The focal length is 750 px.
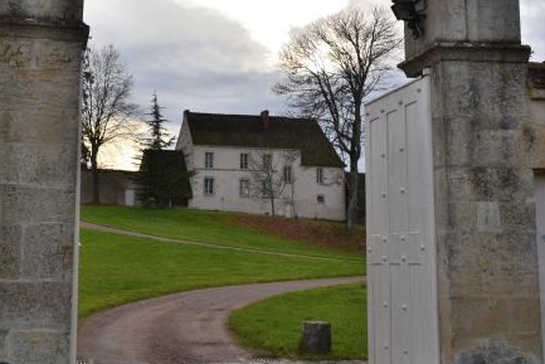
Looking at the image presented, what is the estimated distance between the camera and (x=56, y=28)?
20.2 ft

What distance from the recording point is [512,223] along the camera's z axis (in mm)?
7118

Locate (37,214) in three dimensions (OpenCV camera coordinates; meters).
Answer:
(-1.92, 0.27, 6.08)

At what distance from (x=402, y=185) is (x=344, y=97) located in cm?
3115

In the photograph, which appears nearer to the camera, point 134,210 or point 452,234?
point 452,234

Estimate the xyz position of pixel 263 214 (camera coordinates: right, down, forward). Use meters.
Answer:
(-0.63, 2.26, 52.49)

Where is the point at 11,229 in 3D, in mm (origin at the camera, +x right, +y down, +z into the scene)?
(-2115, 389, 6042)

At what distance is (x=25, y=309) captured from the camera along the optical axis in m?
6.01

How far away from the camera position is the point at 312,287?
22.5 meters

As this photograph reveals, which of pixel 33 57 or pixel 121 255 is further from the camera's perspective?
pixel 121 255

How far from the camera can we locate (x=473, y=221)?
7028 millimetres

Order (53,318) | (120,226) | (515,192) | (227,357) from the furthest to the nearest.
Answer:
(120,226) > (227,357) > (515,192) > (53,318)

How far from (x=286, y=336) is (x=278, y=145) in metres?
45.3

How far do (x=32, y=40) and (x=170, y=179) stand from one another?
4738 cm

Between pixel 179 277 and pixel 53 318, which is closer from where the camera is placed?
pixel 53 318

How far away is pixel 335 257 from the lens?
3628cm

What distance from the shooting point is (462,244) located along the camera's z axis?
6973 millimetres

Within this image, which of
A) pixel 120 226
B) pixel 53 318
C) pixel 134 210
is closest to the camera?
pixel 53 318

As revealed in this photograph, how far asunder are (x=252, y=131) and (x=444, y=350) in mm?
52773

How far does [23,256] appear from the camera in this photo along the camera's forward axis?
604cm

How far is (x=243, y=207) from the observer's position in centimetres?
5819

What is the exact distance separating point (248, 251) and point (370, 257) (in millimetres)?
26371

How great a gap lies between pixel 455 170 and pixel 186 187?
4927cm
